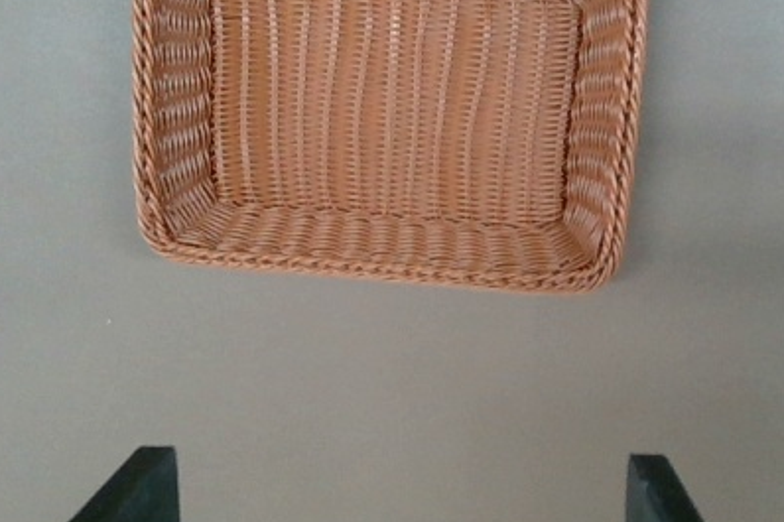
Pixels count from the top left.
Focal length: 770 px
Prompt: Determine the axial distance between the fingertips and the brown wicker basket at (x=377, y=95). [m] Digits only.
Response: 0.425

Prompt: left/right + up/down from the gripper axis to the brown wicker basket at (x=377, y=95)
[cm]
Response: left 4.7 / up 11.0

